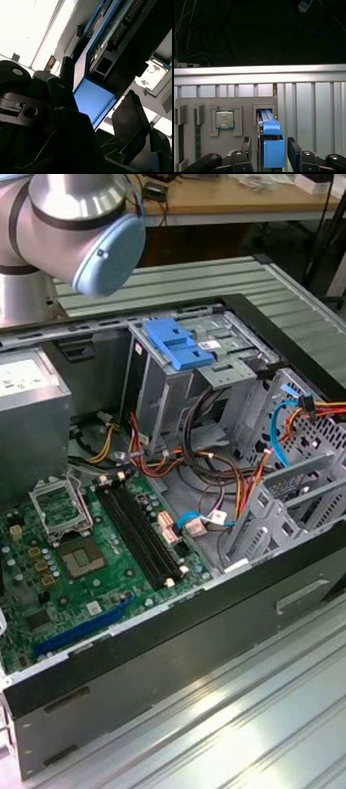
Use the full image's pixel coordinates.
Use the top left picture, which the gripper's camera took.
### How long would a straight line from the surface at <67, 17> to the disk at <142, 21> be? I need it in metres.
0.165 m

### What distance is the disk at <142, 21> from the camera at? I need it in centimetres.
11.7 cm

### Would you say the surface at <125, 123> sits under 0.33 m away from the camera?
yes

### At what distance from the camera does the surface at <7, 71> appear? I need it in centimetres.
10.3 cm

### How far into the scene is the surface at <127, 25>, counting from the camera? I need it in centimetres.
11.9 cm

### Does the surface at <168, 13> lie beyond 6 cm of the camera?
yes

